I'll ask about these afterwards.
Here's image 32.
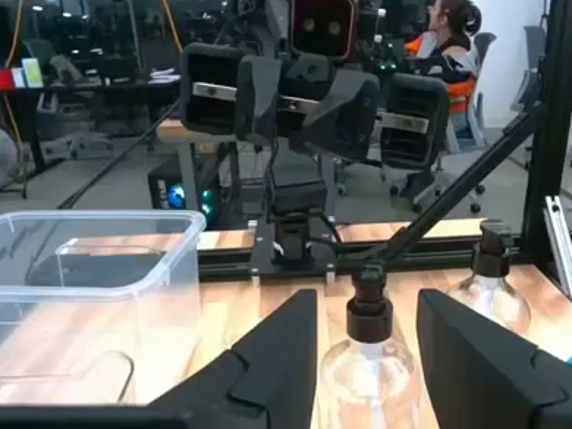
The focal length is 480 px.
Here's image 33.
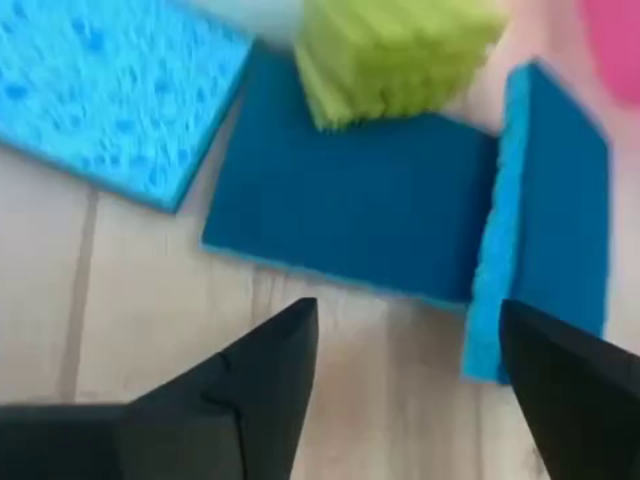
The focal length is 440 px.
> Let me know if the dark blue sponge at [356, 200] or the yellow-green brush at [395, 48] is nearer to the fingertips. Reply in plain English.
Out of the dark blue sponge at [356, 200] and the yellow-green brush at [395, 48], the TCP is closer to the dark blue sponge.
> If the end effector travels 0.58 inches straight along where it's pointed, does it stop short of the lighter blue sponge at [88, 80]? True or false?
True
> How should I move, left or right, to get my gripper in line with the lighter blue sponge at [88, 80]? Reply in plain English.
Compared with the jaws, the lighter blue sponge at [88, 80] is off to the left.
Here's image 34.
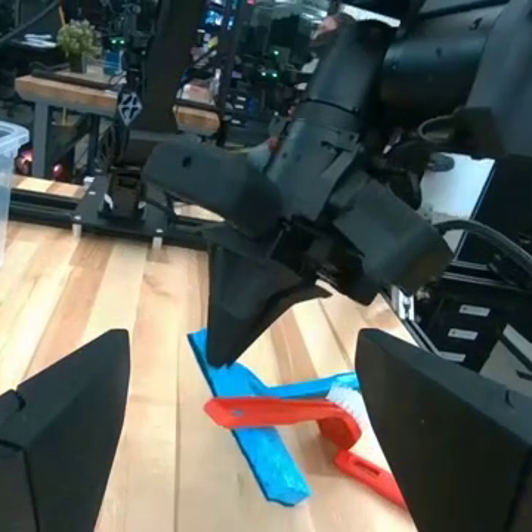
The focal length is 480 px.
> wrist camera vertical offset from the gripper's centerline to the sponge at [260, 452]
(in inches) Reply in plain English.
The vertical component of the sponge at [260, 452]'s offset from the gripper axis, in the wrist image, is 7.2 inches down.
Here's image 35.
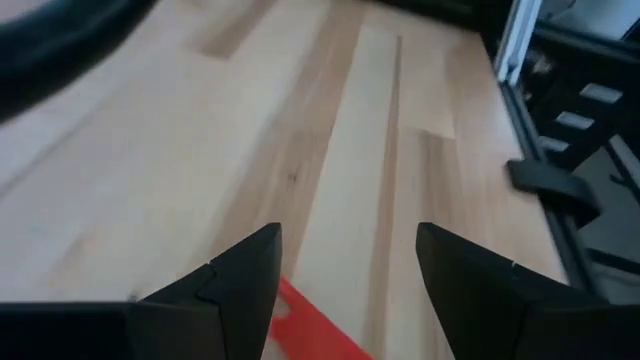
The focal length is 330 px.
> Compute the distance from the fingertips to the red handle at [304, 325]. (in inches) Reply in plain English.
Distance from the claw tips to the red handle at [304, 325] is estimated at 1.6 inches.
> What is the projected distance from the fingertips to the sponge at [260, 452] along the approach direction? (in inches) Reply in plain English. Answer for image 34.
In the gripper's forward direction, the gap from the tips to the sponge at [260, 452] measures 7.1 inches.
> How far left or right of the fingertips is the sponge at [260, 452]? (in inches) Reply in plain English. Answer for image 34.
I need to move sideways to line up with the sponge at [260, 452], and the move is 1.2 inches right.
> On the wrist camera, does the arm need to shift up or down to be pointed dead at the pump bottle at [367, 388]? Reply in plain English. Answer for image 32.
From the wrist cam's viewpoint, getting the tool on the pump bottle at [367, 388] means going down.
